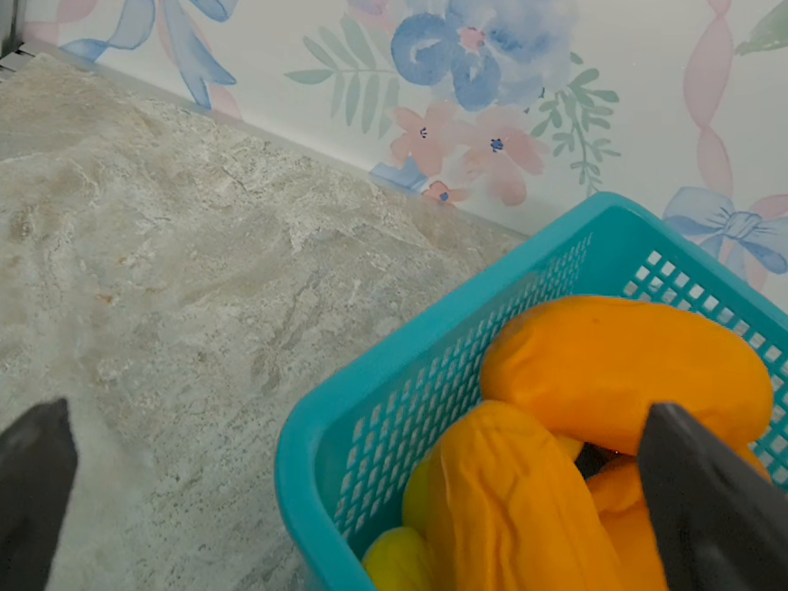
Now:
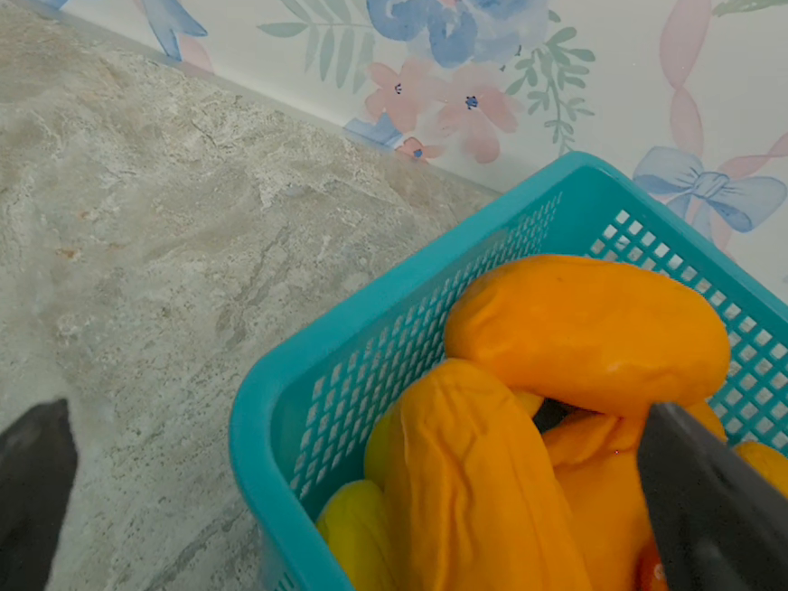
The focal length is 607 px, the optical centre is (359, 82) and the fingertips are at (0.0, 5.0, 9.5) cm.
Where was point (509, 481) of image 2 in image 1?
[554, 524]
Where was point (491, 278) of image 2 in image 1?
[525, 319]
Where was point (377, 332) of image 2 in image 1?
[413, 373]
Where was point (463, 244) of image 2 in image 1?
[494, 286]
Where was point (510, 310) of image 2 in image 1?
[545, 351]
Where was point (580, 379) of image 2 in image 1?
[620, 423]
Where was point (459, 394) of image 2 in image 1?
[499, 435]
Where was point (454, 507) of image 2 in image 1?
[499, 550]
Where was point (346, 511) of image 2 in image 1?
[387, 558]
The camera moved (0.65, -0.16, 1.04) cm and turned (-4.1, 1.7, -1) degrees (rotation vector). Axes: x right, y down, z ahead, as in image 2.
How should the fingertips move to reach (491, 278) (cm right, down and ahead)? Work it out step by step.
Same point in image 1: (525, 319)
Lens distortion: small
Without the rotation = (525, 319) rotated by (4.1, -1.7, 1) degrees = (498, 271)
Parallax in x = 498 − 491 = 7 px, too small to triangulate
Depth ≈ 32.5 cm
Right of the camera ≈ 7.1 cm
Down from the camera ≈ 9.8 cm
Offset = (right, down, depth) − fingertips = (7.1, 9.8, 32.5) − (0.0, 5.0, 9.5) = (7.1, 4.8, 23.0) cm
Is that point where the fingertips would close? no
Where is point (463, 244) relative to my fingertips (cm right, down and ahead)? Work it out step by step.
Same point in image 1: (494, 286)
Lens distortion: small
Without the rotation = (494, 286) rotated by (4.1, -1.7, 1) degrees = (469, 240)
Parallax in x = 469 − 463 = 6 px, too small to triangulate
Depth ≈ 31.8 cm
Right of the camera ≈ 5.4 cm
Down from the camera ≈ 7.9 cm
Offset = (right, down, depth) − fingertips = (5.4, 7.9, 31.8) − (0.0, 5.0, 9.5) = (5.4, 2.9, 22.3) cm
Is that point where the fingertips would close? no
